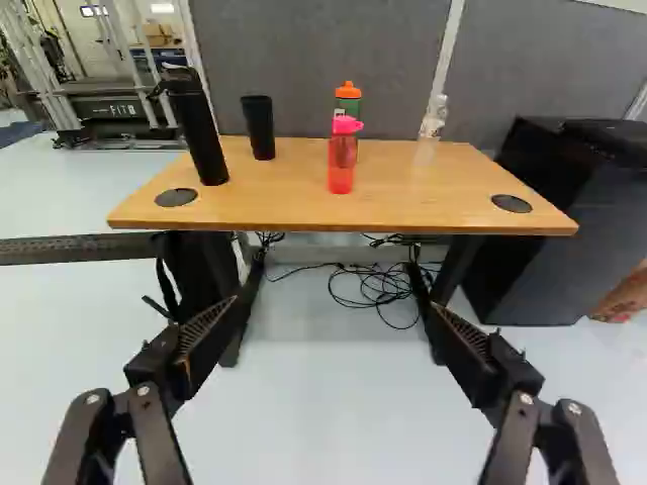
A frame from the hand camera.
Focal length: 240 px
the green bottle near [349, 107] depth from viewpoint (centimetres) = 63.1
the wooden table near [273, 209] depth from viewpoint (centimetres) = 55.2
the red bottle near [341, 167] depth from viewpoint (centimetres) = 56.8
the tall black bottle near [198, 131] depth from viewpoint (centimetres) = 54.4
the black cup near [259, 127] depth from viewpoint (centimetres) = 70.2
the spot at pixel [395, 215] depth from viewpoint (centimetres) = 54.6
direct distance the wooden table near [273, 209]–the green bottle near [349, 107] (centimetres) = 34.5
